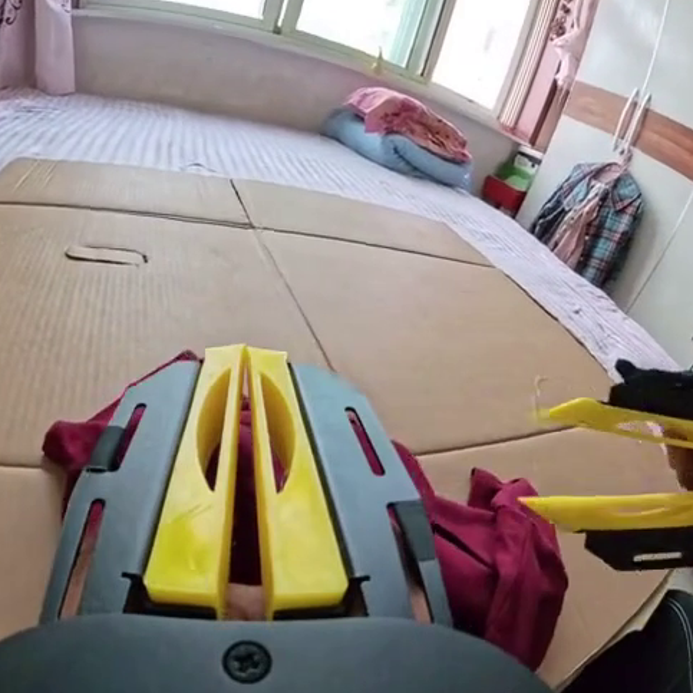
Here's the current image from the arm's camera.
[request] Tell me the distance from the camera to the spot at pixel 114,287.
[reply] 0.51 m
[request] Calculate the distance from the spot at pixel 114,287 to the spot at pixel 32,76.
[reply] 2.06 m
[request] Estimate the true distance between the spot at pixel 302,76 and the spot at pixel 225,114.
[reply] 0.54 m
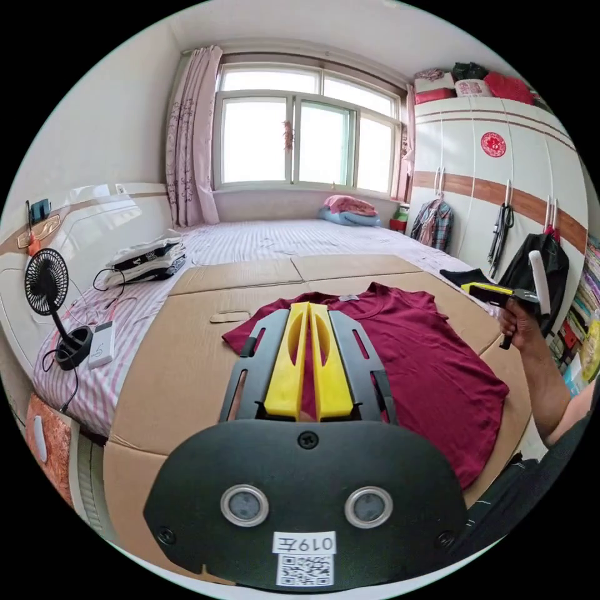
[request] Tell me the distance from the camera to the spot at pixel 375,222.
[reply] 2.39 m
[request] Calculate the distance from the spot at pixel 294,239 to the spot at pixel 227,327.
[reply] 1.20 m
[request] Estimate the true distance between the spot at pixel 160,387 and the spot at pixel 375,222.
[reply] 2.94 m
